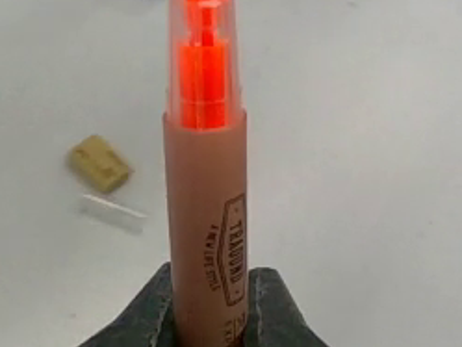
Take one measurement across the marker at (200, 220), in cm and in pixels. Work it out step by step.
Physical span ≈ 1.0 cm
Edge pixels: (170, 221), (246, 220)
Span in the image = √((246 − 170)² + (221 − 220)²) = 76 px
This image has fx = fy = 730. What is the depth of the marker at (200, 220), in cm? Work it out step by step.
Distance = focal length × physical span ÷ span in the image = 730 × 1.0 ÷ 76 = 9.6 cm
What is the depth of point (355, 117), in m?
0.53
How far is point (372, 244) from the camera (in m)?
0.47
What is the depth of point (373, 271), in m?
0.46
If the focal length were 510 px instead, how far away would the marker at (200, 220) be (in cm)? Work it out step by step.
Distance = focal length × physical span ÷ span in the image = 510 × 1.0 ÷ 76 = 6.7 cm
